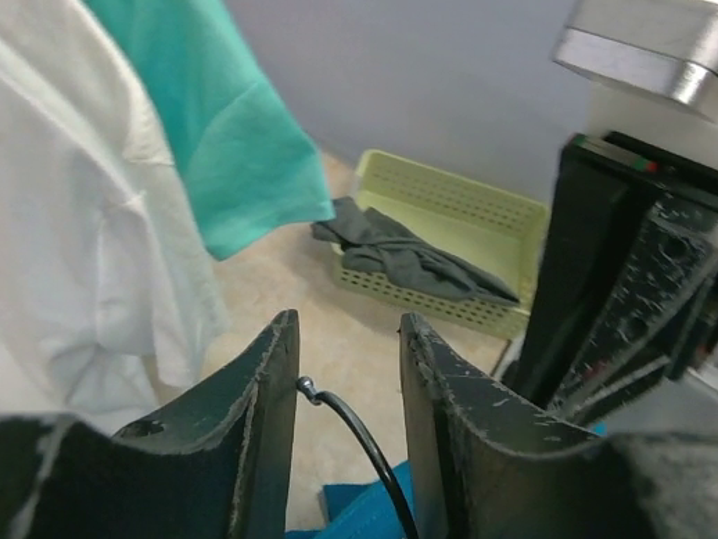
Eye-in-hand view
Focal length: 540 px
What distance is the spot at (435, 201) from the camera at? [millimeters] 852 mm
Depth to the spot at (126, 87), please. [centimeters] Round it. 31 cm
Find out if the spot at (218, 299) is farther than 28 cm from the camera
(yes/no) yes
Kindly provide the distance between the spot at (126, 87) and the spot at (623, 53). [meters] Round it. 0.27 m
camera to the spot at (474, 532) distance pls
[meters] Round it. 0.06 m
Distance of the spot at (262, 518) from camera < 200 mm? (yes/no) yes
